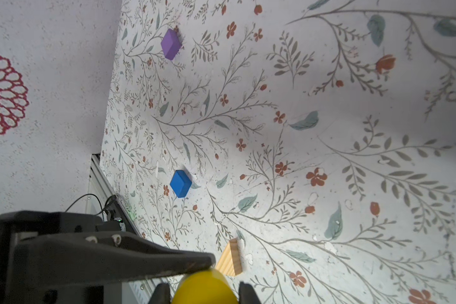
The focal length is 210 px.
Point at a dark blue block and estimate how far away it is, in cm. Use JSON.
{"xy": [180, 183], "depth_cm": 32.7}
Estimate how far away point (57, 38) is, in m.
0.525
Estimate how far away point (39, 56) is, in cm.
52.1
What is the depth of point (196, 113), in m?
0.319
